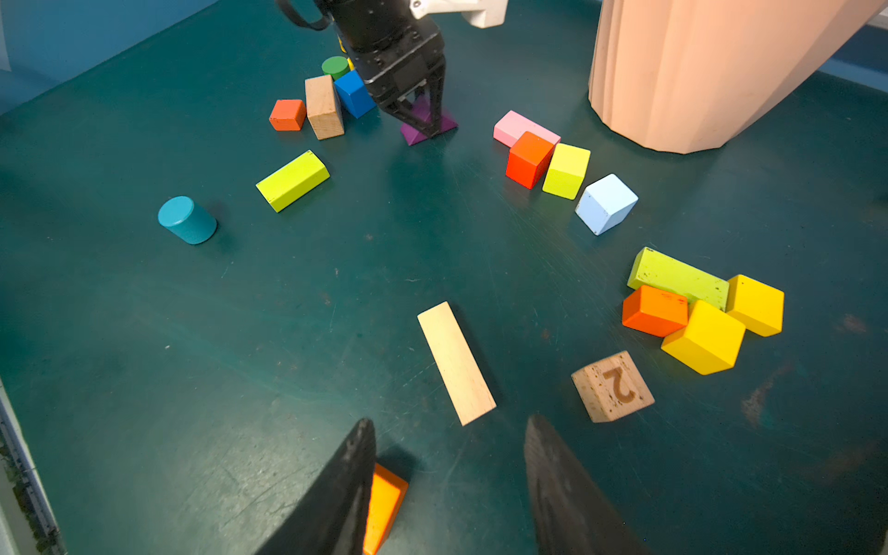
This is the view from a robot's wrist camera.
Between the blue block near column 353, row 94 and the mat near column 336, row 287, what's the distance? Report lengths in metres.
Approximately 0.203 metres

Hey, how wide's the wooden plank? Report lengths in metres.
Approximately 0.025 metres

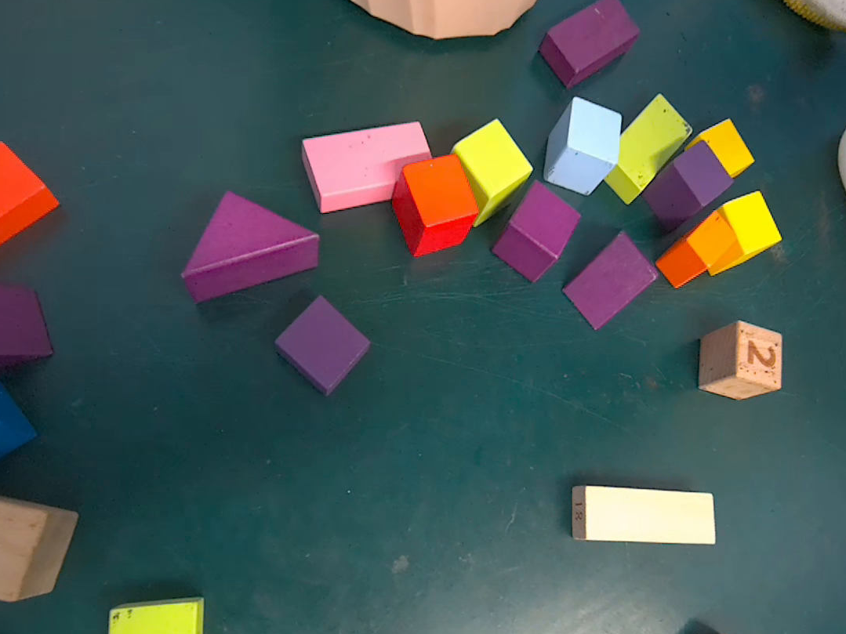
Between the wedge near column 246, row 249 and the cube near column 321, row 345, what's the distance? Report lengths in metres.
Approximately 0.047 metres

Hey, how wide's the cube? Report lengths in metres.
Approximately 0.032 metres

